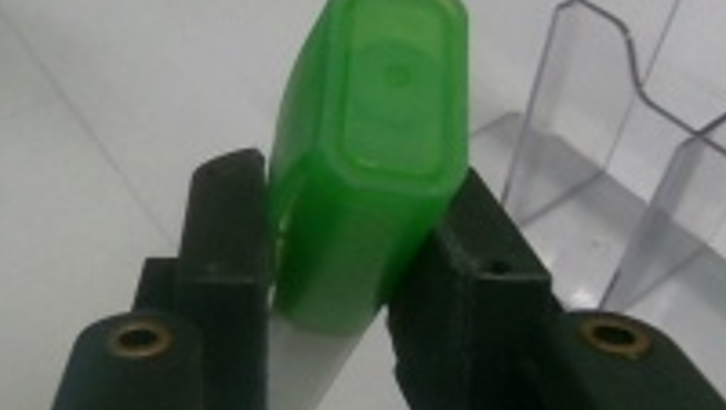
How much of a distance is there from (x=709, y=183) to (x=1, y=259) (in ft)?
0.695

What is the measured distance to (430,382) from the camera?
8.7cm

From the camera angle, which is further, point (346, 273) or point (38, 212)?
point (38, 212)

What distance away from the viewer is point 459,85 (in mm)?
85

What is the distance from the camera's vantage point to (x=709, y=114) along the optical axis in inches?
10.02

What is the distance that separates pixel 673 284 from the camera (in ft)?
0.720

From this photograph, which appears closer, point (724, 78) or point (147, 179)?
point (724, 78)

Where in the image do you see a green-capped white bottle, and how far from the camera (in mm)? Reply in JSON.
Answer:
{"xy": [364, 179], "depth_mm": 79}

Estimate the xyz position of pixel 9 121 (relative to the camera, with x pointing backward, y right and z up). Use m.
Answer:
(-0.298, -0.141, 0.033)

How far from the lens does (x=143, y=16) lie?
34.7 centimetres

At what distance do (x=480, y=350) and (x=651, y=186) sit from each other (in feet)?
0.465

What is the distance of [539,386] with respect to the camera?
0.076 meters

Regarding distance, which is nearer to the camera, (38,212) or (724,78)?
(724,78)

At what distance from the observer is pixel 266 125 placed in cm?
30.7

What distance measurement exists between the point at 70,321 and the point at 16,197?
60 mm

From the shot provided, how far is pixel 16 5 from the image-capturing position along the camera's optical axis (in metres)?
0.346

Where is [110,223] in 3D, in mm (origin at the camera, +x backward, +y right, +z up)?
(-269, -89, -6)

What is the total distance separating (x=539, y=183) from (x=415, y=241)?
0.160 m
